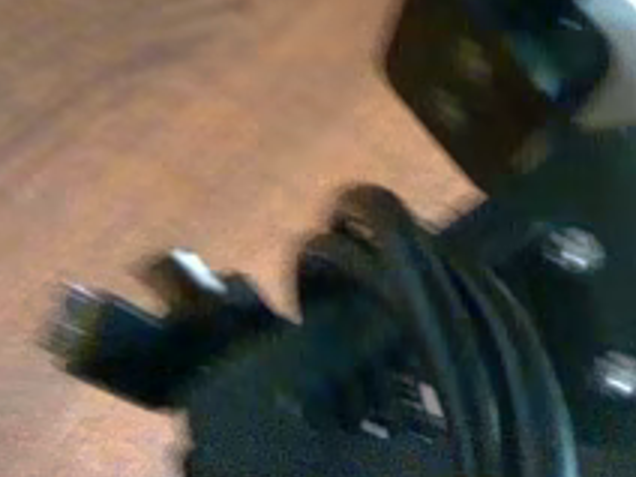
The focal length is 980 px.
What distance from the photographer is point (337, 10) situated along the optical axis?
0.51 meters

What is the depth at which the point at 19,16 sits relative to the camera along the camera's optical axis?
0.42 meters

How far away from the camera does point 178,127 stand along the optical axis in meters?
0.42

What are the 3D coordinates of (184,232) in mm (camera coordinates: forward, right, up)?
(395, -48, 1)

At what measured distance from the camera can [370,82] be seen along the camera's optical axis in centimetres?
49.0

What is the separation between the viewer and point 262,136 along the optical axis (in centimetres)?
44.0

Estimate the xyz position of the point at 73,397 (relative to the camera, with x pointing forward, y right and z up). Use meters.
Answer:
(0.339, -0.077, -0.053)

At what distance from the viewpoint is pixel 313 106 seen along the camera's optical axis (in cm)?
46.4

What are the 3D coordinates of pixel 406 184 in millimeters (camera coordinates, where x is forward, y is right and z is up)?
(462, 43, 25)

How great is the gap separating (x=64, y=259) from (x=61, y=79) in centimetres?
8.2

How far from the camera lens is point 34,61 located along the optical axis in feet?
1.35

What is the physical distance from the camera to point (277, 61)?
469 mm

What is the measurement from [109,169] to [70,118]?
0.03 meters

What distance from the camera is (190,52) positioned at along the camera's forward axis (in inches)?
17.71
